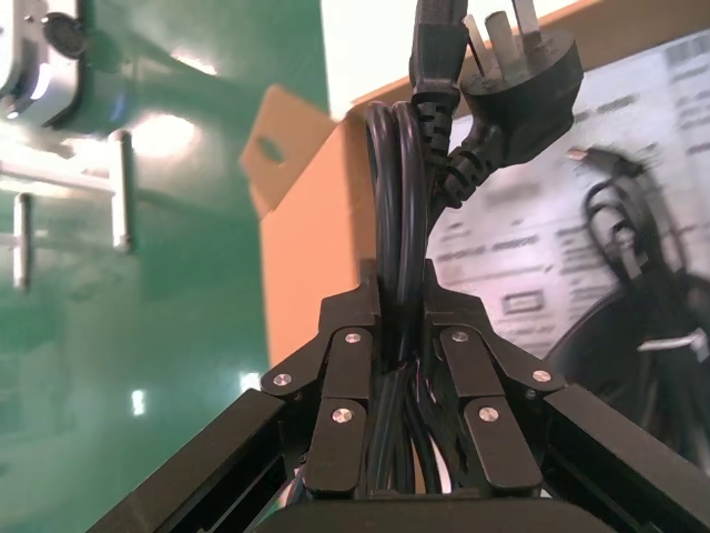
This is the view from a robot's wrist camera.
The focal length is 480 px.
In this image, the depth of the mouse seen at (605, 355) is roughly 209 mm.
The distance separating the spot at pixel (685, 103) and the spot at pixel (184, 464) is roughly 242 mm.
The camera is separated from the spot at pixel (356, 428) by 91 mm.
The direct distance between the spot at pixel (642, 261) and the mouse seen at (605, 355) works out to 45 mm.
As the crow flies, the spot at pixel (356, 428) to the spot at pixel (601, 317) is 163 mm.
